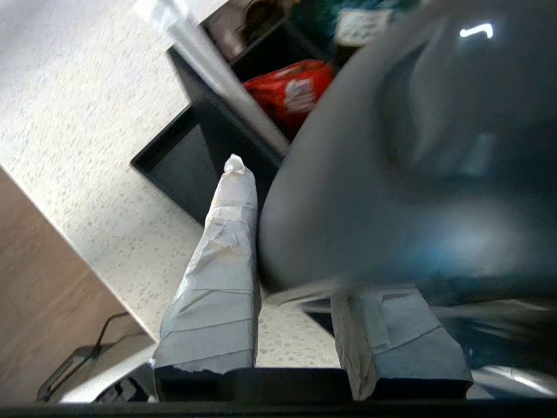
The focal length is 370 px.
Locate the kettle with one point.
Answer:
[434,173]

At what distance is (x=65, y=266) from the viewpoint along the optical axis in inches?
40.99

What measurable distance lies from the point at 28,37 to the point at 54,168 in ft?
0.627

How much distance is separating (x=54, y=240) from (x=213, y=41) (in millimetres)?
1032

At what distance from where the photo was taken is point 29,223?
1096mm

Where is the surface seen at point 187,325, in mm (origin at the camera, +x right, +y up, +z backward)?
(-18, -23, -72)

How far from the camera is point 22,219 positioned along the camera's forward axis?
43.37 inches

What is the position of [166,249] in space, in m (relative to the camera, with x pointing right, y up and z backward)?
(-0.094, -0.034, -0.306)

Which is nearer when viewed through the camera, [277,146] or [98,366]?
[277,146]

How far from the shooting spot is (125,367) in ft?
2.506

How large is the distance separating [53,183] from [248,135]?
0.208m

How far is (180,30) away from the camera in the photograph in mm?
242

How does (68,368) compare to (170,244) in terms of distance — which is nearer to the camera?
(170,244)

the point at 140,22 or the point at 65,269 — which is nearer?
the point at 140,22

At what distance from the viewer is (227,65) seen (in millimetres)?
269

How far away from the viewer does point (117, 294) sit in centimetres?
29.6

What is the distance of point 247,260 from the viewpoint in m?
0.086

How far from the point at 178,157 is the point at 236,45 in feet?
0.355
